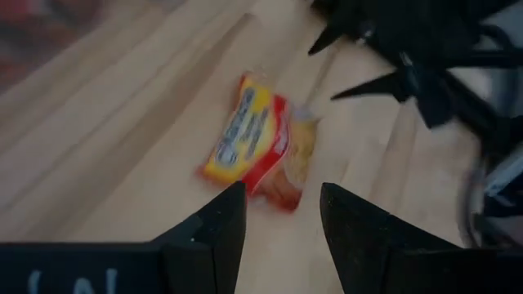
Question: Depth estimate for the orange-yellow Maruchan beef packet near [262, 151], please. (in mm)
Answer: 286 mm.

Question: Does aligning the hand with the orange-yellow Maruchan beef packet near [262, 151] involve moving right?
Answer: No.

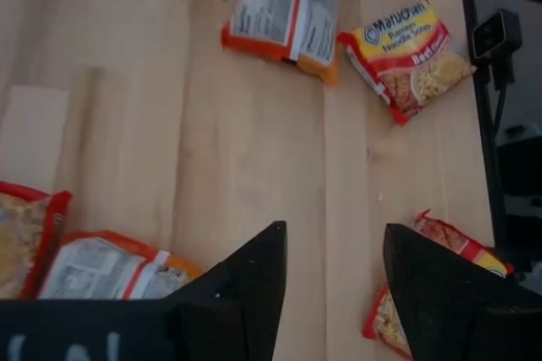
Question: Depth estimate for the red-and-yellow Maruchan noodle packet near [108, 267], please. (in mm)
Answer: 234 mm.

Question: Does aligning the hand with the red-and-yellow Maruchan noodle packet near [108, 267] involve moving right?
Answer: No.

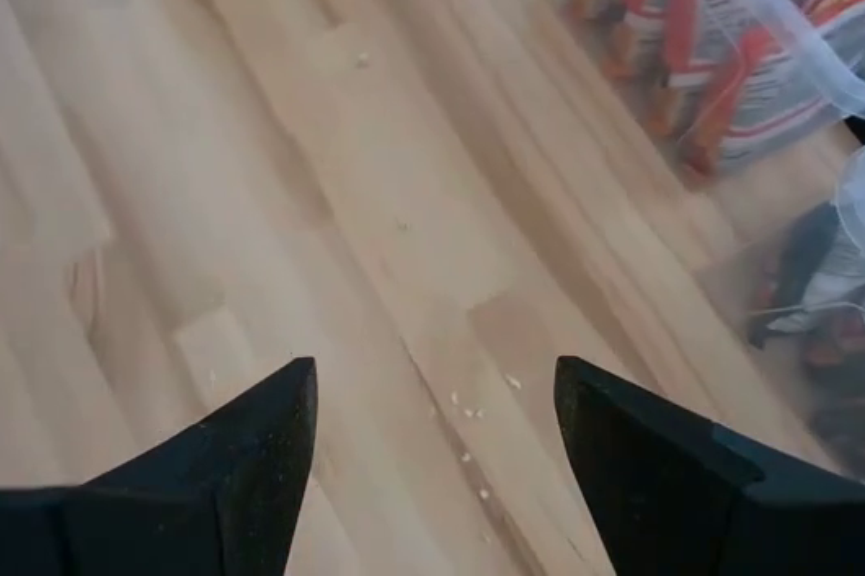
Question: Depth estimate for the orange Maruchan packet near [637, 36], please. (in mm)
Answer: 366 mm.

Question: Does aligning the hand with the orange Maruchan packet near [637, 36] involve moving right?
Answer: Yes.

